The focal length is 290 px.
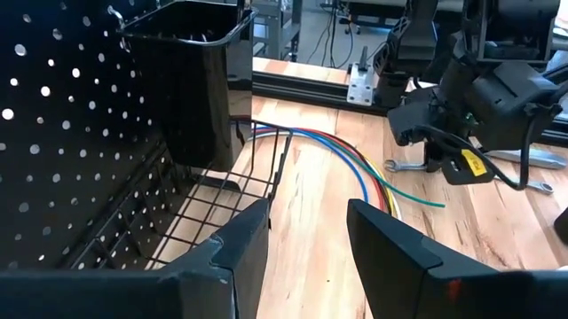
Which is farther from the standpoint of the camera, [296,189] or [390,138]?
[390,138]

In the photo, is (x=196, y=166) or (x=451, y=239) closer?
(x=196, y=166)

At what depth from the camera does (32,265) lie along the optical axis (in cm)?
18.7

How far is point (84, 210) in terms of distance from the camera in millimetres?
222

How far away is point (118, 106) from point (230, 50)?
0.353 feet

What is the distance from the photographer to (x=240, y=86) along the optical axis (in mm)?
259

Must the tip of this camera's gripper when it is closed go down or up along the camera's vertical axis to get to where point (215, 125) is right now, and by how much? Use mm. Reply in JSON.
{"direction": "up", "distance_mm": 51}

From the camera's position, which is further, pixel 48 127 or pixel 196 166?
pixel 196 166

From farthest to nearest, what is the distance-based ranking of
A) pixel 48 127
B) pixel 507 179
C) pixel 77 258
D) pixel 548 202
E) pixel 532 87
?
pixel 548 202, pixel 507 179, pixel 532 87, pixel 77 258, pixel 48 127

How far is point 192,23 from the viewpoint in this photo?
277 millimetres

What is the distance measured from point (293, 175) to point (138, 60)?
0.293m

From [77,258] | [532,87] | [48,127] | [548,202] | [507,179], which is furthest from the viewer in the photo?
[548,202]

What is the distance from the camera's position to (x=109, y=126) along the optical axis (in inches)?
9.16

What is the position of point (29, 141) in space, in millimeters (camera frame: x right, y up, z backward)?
(-155, 13, -171)

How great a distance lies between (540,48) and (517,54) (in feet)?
0.071

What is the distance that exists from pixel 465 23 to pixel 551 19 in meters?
0.073

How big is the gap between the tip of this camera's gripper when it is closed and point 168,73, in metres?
0.168

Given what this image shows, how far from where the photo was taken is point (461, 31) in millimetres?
316

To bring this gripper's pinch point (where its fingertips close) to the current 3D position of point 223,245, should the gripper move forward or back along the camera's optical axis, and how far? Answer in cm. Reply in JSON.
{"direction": "back", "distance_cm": 4.2}

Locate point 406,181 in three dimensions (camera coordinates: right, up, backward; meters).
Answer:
(0.192, -0.030, -0.460)

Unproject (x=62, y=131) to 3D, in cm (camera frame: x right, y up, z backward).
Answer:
(-15.1, 2.1, -19.1)

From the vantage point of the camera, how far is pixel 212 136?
0.840 feet

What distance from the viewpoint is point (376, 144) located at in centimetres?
52.5

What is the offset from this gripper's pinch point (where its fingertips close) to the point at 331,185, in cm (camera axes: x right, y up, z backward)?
(6.0, -1.7, -33.8)

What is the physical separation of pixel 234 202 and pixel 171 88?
0.720 feet

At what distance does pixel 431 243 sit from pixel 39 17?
0.227 metres

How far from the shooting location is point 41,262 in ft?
0.632
